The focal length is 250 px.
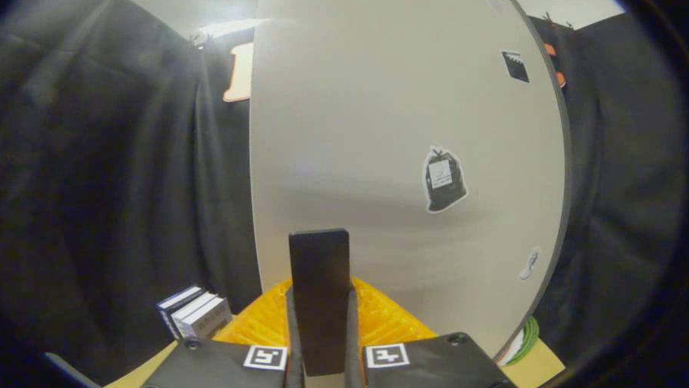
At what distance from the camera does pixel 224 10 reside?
0.782 m

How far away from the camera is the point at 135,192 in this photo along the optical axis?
596 mm

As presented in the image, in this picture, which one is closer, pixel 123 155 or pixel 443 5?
pixel 443 5

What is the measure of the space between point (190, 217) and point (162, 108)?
1.580 ft

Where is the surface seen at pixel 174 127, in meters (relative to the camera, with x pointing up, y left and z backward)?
(0.273, 0.624, -0.733)

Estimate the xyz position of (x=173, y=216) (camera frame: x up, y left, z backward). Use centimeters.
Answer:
(-10.0, 60.3, -73.6)

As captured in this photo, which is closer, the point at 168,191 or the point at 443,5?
the point at 443,5

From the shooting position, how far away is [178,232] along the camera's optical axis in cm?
75.3

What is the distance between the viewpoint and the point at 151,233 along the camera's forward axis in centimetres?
64.5

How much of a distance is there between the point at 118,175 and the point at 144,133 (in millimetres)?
191

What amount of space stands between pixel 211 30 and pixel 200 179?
0.837m

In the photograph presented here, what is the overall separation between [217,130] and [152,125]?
250mm

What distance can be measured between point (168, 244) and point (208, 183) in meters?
0.299

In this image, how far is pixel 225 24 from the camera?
78.6 centimetres

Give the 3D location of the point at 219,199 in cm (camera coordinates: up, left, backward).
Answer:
(-2.6, 42.6, -78.4)

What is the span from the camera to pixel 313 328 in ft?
0.374

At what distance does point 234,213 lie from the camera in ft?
2.542

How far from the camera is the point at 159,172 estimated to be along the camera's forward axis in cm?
68.9

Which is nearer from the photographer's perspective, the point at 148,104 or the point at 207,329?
the point at 207,329

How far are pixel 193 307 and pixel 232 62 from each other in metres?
0.939

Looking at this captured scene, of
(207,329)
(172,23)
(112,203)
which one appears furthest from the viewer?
(172,23)

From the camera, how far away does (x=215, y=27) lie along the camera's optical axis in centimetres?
80.0

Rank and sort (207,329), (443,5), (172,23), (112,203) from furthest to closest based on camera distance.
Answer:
(172,23), (112,203), (207,329), (443,5)
